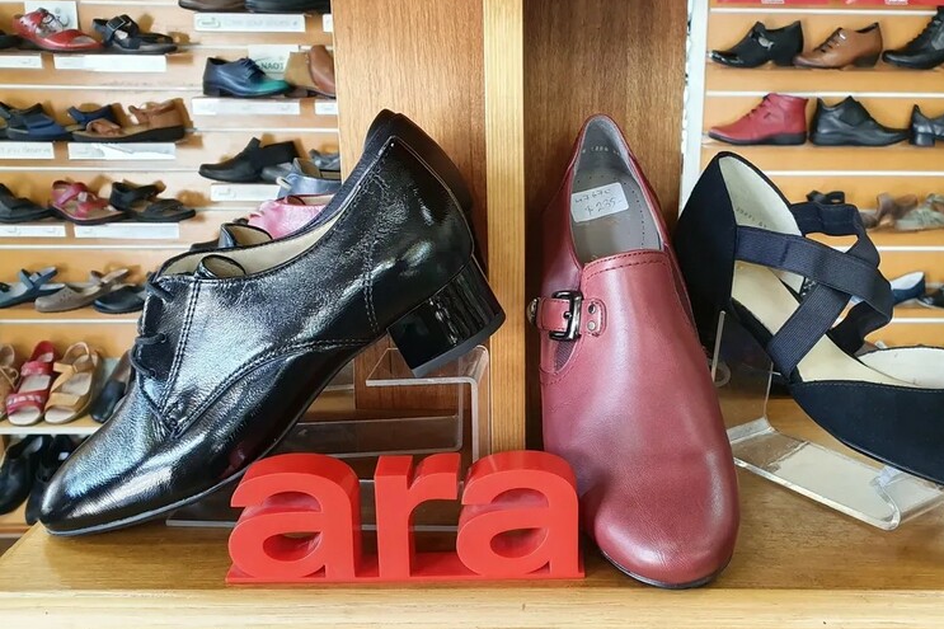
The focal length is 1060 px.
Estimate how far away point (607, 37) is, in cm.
58.8
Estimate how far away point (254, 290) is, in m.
0.460
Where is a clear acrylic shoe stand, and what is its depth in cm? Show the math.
Position in the image: (383, 436)
Endpoints: (167, 520), (487, 395)
Apparent size = sqrt((487 - 167)^2 + (520 - 395)^2) = 344 px
True size: about 17.8 cm
Distance from the camera = focal length * true size / apparent size = 1060 * 17.8 / 344 = 54.8 cm
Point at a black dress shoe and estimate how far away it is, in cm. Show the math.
Position in the image: (281, 334)
Endpoints: (45, 521), (460, 178)
Apparent size = sqrt((460 - 45)^2 + (521 - 178)^2) = 538 px
True size: about 23.7 cm
Distance from the camera = focal length * true size / apparent size = 1060 * 23.7 / 538 = 46.7 cm
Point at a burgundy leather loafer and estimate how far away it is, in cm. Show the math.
Position in the image: (632, 375)
Endpoints: (586, 123), (674, 585)
Apparent size = sqrt((674 - 586)^2 + (585 - 123)^2) = 470 px
True size: about 21.1 cm
Distance from the camera = focal length * true size / apparent size = 1060 * 21.1 / 470 = 47.6 cm
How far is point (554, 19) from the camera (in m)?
0.583
